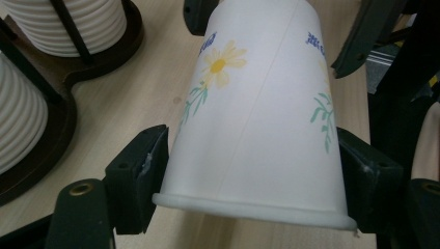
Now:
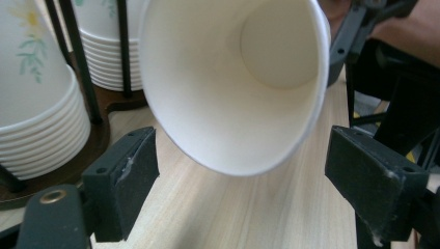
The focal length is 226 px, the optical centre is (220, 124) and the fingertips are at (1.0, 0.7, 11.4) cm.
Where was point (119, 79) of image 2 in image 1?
[68, 42]
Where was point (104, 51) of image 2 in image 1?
[31, 8]
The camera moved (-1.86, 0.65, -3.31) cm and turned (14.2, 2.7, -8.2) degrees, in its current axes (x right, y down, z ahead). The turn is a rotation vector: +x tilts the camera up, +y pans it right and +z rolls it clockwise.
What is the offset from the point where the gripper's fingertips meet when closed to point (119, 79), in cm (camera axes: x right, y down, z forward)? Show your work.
In image 1: (68, 42)
Lens distortion: small
Corrected for the turn = (68, 42) rotated by (-14.2, -2.7, 8.2) degrees = (72, 79)
Disparity in x = 72 − 119 = -47 px
Pixels from centre = 72 − 220 = -148 px
Depth = (focal length × move right − pixels from centre × move ahead) / disparity = (226 × (-1.86) − (-148) × (-3.31)) / (-47) = (-420.36 − 489.88) / (-47) = -910.24 / (-47) = 19.4 cm
Right of the camera = (x − centre x) × depth / focal length = (119 − 220) × 19.4 / 226 = -8.7 cm
Down from the camera = (y − centre y) × depth / focal length = (79 − 124) × 19.4 / 226 = -3.9 cm
Offset = (right, down, depth) − fingertips = (-8.7, -3.9, 19.4) − (1.0, 0.7, 11.4) = (-9.7, -4.6, 8.0) cm
Is that point where the fingertips would close? no
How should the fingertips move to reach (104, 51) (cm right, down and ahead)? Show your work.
In image 1: (31, 8)
Lens distortion: small
Corrected for the turn = (31, 8) rotated by (-14.2, -2.7, 8.2) degrees = (47, 45)
Disparity in x = 47 − 104 = -57 px
Pixels from centre = 47 − 220 = -173 px
Depth = (focal length × move right − pixels from centre × move ahead) / disparity = (226 × (-1.86) − (-173) × (-3.31)) / (-57) = (-420.36 − 572.63) / (-57) = -992.99 / (-57) = 17.4 cm
Right of the camera = (x − centre x) × depth / focal length = (104 − 220) × 17.4 / 226 = -8.9 cm
Down from the camera = (y − centre y) × depth / focal length = (51 − 124) × 17.4 / 226 = -5.6 cm
Offset = (right, down, depth) − fingertips = (-8.9, -5.6, 17.4) − (1.0, 0.7, 11.4) = (-9.9, -6.3, 6.0) cm
Is that point where the fingertips would close? no
